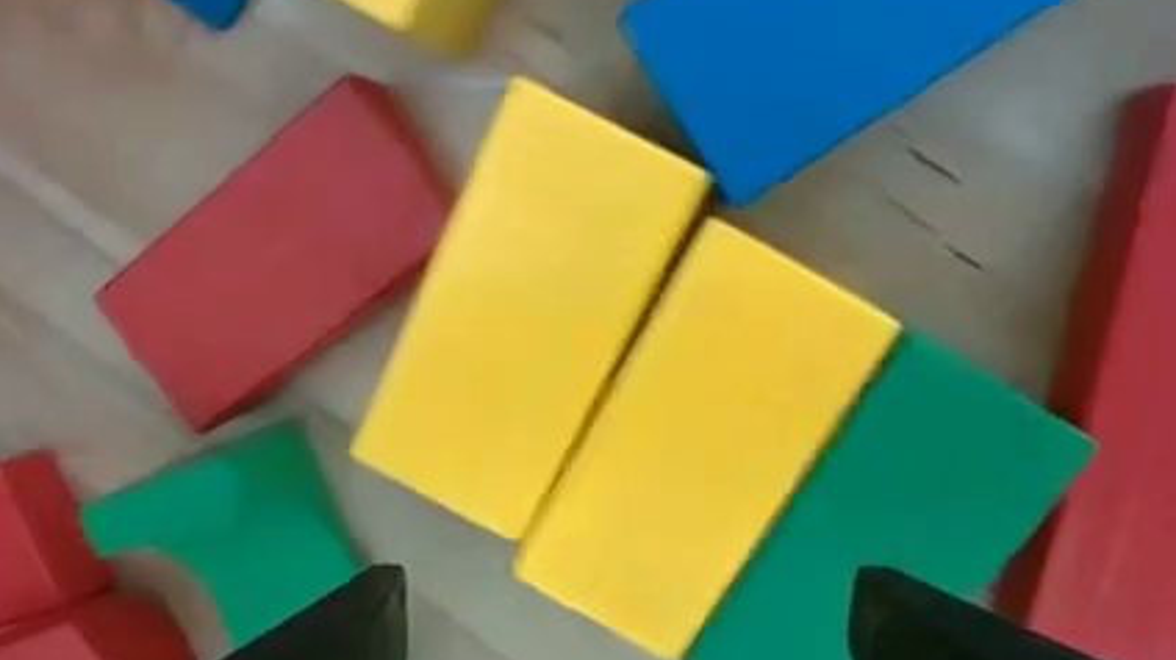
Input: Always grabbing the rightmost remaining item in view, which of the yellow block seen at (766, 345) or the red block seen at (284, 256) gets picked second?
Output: the red block
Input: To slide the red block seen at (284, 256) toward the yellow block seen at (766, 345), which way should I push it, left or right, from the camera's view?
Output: right
